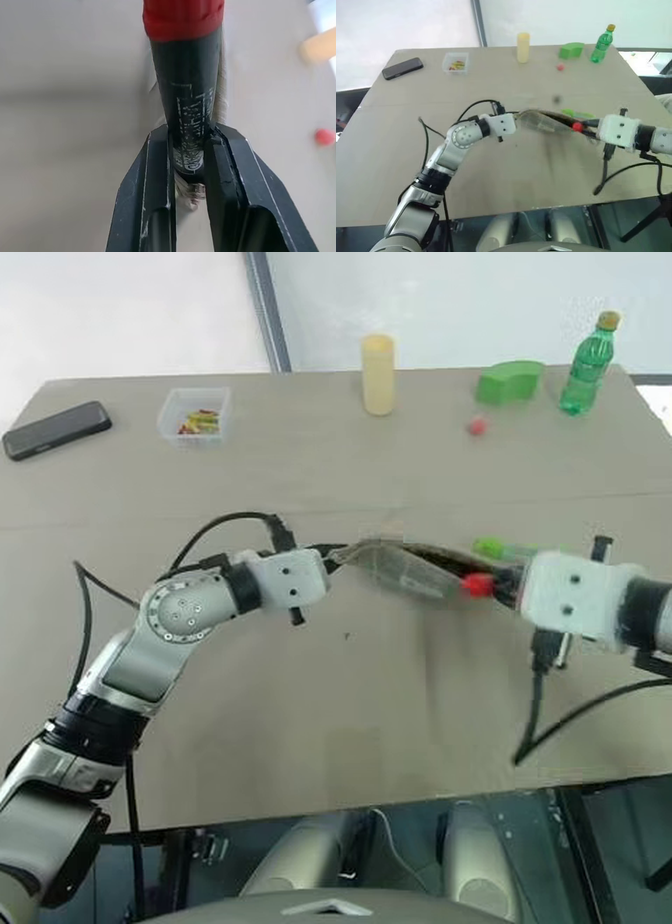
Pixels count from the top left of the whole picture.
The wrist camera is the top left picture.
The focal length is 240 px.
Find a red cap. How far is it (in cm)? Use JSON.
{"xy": [184, 0], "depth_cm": 5.0}
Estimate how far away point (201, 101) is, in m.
0.068
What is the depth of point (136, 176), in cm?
6.6
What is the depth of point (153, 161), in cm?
7.0
